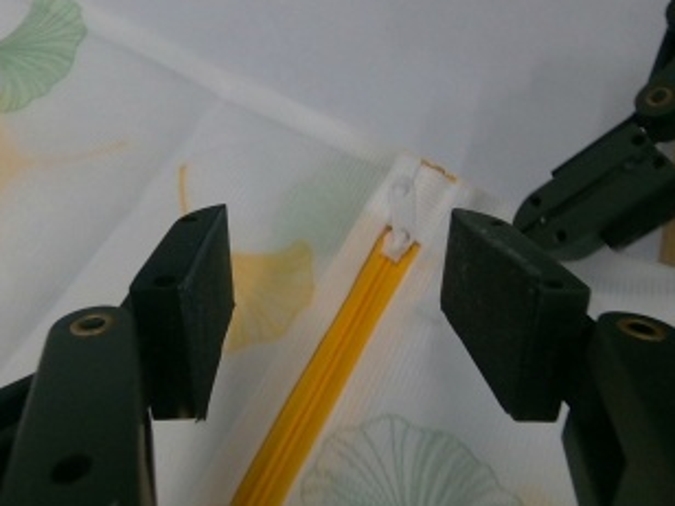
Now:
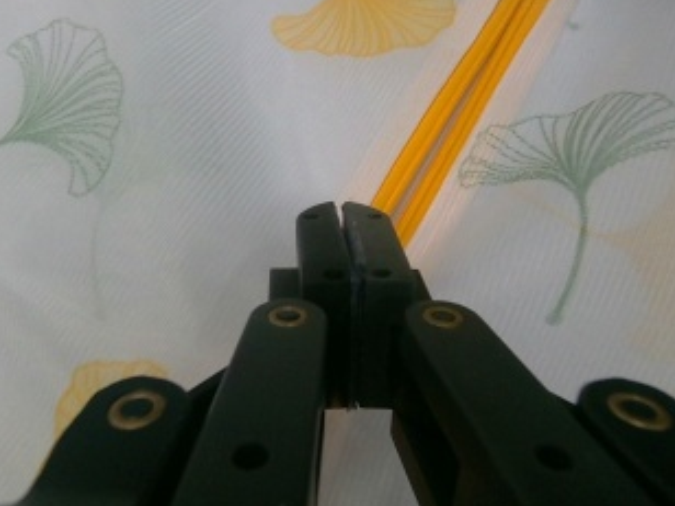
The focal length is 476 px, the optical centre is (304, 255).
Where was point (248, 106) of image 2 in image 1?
hidden
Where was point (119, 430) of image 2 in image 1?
on the gripper
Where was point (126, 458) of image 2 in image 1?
on the gripper
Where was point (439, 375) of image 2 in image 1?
on the gripper
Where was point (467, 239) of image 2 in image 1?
out of view
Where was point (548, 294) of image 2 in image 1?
out of view
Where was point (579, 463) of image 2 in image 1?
on the gripper
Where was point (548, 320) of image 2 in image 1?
out of view
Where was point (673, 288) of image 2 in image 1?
out of view
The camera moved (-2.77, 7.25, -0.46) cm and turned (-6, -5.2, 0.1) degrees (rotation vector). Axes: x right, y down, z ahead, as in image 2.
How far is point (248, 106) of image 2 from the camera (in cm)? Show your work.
Same point in image 1: hidden, so can't triangulate
Depth by eye ≈ 12.3 cm
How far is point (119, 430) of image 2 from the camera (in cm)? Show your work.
Same point in image 1: it moves with the camera, so can't triangulate
Depth by eye ≈ 5.1 cm
